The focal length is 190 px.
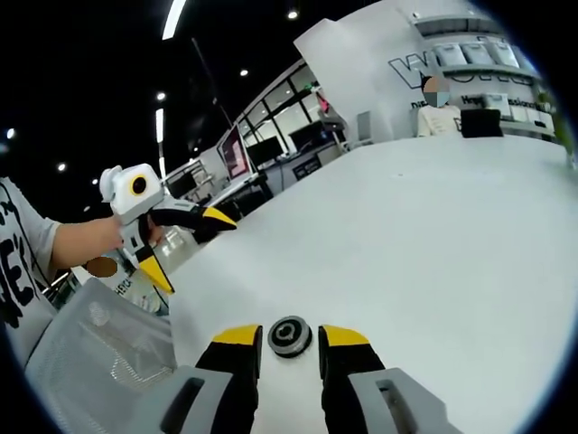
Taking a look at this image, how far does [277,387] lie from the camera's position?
127 millimetres

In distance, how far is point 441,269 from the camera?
156 mm

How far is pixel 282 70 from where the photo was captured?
8.311 ft

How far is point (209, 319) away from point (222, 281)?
9.6 cm

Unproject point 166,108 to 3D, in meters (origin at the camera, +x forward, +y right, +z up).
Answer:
(2.089, -1.966, 1.928)

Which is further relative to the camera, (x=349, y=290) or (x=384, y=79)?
(x=384, y=79)

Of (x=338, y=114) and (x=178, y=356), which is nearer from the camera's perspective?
(x=178, y=356)

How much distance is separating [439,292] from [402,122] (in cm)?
231.6

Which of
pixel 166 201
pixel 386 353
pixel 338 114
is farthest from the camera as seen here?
pixel 338 114

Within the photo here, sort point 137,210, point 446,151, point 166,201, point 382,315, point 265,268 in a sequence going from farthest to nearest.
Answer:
point 446,151 > point 265,268 > point 166,201 > point 137,210 > point 382,315

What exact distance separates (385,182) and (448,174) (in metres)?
0.167

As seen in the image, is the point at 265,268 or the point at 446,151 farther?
the point at 446,151

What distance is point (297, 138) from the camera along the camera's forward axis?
3155 mm

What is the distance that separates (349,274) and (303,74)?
3.853m

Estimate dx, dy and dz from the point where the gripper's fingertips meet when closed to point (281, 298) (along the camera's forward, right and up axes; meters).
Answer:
(0.110, -0.016, -0.027)

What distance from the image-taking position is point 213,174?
164.73 inches

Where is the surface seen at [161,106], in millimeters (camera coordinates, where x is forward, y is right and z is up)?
(1955, -1980, 1888)

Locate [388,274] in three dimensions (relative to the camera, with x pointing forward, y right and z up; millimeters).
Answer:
(192, 110, -50)

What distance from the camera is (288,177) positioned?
216.3cm

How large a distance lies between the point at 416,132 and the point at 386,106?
1.514ft

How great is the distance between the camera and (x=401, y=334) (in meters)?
0.126

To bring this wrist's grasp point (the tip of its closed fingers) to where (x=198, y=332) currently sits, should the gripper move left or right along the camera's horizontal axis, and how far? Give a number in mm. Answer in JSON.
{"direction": "left", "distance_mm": 142}

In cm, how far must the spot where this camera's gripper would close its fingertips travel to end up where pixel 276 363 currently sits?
7.5

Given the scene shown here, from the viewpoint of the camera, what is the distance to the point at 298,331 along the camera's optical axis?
6.19 inches

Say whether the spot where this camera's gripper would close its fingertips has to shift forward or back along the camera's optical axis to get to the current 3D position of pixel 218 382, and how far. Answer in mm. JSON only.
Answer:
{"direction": "back", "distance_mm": 79}

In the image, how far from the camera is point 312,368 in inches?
5.33

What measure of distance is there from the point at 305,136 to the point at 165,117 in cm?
249.4
